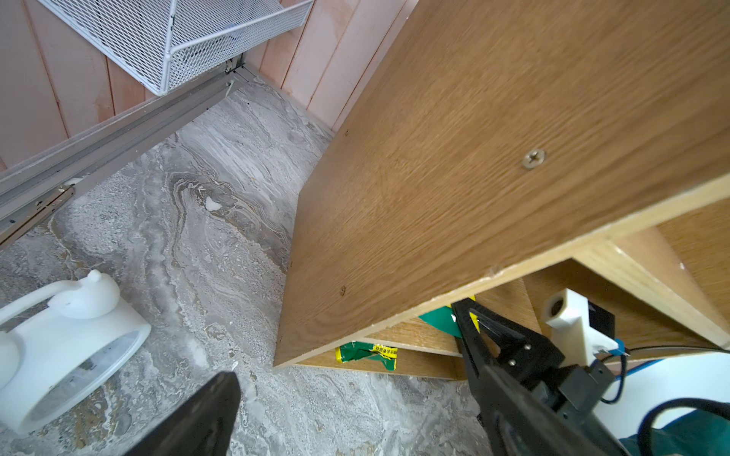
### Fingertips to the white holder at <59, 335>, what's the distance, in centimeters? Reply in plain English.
Distance from the fingertips to the white holder at <59, 335>: 20.6 centimeters.

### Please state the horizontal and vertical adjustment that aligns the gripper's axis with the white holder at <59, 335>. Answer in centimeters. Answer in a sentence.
It's 19.4 centimeters left and 4.1 centimeters down in the gripper's frame.

